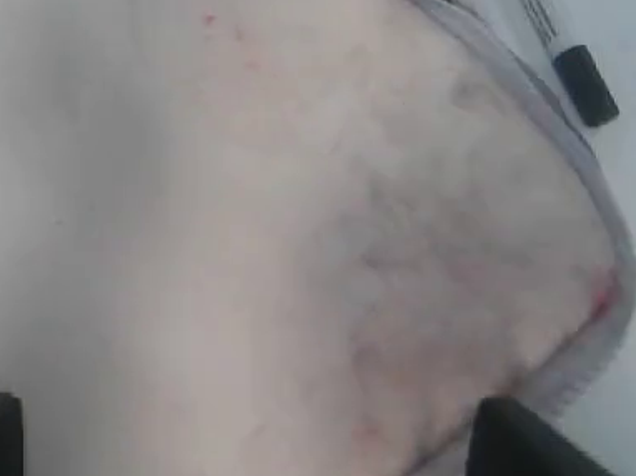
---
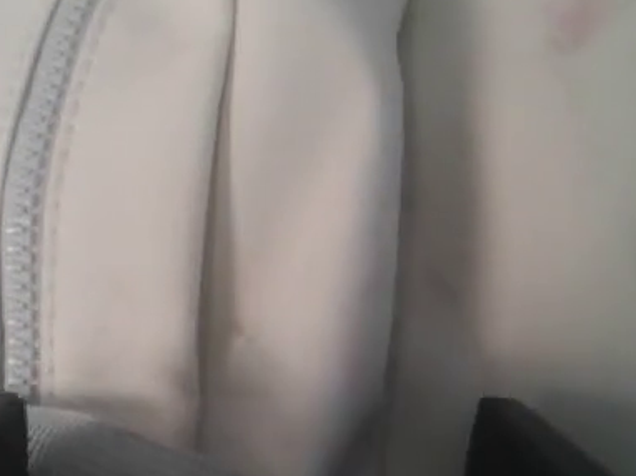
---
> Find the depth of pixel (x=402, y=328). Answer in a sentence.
From the look of it, pixel (x=402, y=328) is 13.2 centimetres from the camera.
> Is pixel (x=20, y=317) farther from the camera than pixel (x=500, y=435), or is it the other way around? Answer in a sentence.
Of pixel (x=20, y=317) and pixel (x=500, y=435), the more distant from the viewpoint is pixel (x=20, y=317).
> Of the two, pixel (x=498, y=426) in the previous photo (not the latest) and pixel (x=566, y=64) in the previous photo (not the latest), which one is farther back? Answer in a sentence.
Given pixel (x=498, y=426) in the previous photo (not the latest) and pixel (x=566, y=64) in the previous photo (not the latest), the farther one from the lens is pixel (x=566, y=64) in the previous photo (not the latest).
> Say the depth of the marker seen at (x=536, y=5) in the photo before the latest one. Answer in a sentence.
In camera coordinates, the marker seen at (x=536, y=5) in the photo before the latest one has a depth of 34.4 centimetres.
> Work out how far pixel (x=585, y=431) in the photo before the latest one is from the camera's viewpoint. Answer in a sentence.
Measured from the camera, pixel (x=585, y=431) in the photo before the latest one is 30.1 centimetres away.
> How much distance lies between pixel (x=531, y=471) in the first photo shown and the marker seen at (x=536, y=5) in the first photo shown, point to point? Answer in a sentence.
Measured point to point, pixel (x=531, y=471) in the first photo shown and the marker seen at (x=536, y=5) in the first photo shown are 27.9 centimetres apart.
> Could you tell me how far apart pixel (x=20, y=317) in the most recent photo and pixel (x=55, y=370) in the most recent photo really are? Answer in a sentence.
The direct distance between pixel (x=20, y=317) in the most recent photo and pixel (x=55, y=370) in the most recent photo works out to 1.1 centimetres.
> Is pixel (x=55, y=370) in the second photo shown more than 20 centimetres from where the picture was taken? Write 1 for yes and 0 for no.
0
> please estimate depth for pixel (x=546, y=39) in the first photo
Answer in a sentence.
The distance between the lens and pixel (x=546, y=39) in the first photo is 34.1 centimetres.
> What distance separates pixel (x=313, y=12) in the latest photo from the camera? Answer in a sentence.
Seen from the camera, pixel (x=313, y=12) in the latest photo lies at a depth of 12.9 centimetres.
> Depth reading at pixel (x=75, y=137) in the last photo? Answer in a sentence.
Looking through the camera, pixel (x=75, y=137) in the last photo is about 13.1 centimetres away.
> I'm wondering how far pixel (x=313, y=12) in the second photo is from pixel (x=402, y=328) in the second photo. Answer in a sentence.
The real-world distance between pixel (x=402, y=328) in the second photo and pixel (x=313, y=12) in the second photo is approximately 5.2 centimetres.
